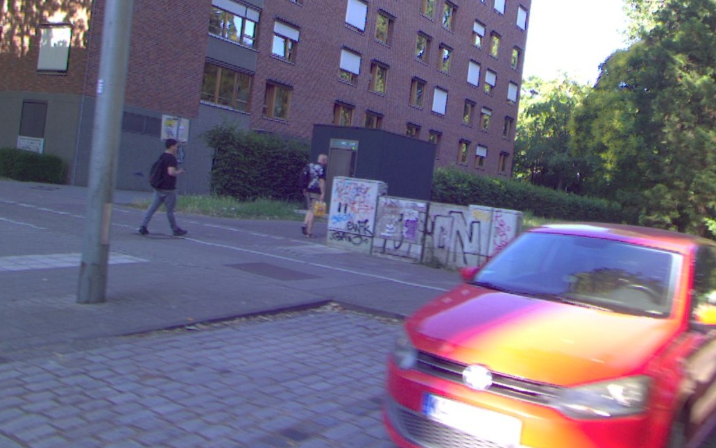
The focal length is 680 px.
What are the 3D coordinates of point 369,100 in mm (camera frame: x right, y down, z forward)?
(742, -7334, 42064)

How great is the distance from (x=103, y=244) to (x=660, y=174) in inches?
1195

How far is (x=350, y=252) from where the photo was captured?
46.3ft

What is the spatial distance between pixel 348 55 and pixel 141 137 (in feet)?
49.4

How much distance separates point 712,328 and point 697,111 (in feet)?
102

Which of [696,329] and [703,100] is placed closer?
[696,329]

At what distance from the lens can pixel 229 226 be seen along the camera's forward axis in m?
16.8

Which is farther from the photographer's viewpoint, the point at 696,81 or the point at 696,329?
the point at 696,81

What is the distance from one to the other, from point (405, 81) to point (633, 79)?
50.7 ft

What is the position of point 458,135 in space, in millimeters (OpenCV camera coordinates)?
(7861, -6632, 52645)

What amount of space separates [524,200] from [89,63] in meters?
27.3

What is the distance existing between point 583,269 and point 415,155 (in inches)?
753

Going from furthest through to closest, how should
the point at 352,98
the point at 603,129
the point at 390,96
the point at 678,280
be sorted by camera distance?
the point at 390,96 → the point at 352,98 → the point at 603,129 → the point at 678,280

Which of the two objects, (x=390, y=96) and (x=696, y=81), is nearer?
(x=696, y=81)

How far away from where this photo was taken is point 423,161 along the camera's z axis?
23.9m

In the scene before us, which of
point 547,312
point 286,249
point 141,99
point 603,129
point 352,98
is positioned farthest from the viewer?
point 352,98

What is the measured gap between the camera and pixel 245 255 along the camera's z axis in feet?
39.1

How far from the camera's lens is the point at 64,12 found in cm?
2711

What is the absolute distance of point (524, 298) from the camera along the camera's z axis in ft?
13.9

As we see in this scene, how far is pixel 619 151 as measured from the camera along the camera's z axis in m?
32.7

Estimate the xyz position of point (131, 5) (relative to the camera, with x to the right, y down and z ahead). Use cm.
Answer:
(-228, -212, 698)

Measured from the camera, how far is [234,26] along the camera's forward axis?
3493 centimetres

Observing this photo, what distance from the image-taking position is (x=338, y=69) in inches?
1543
